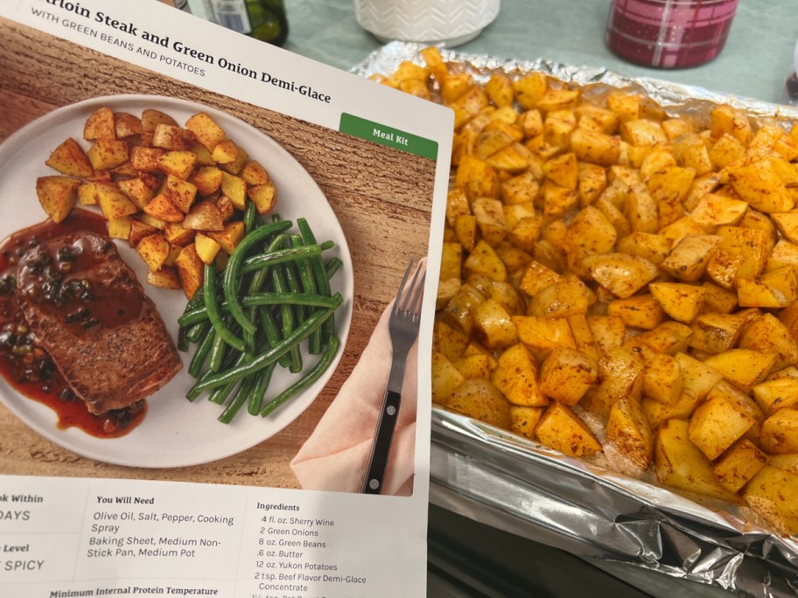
Give an estimate of the overall length of the seasoned potato cube at [684, 462]. (Unit: centimetres)
Answer:
Probably 3.4 centimetres.
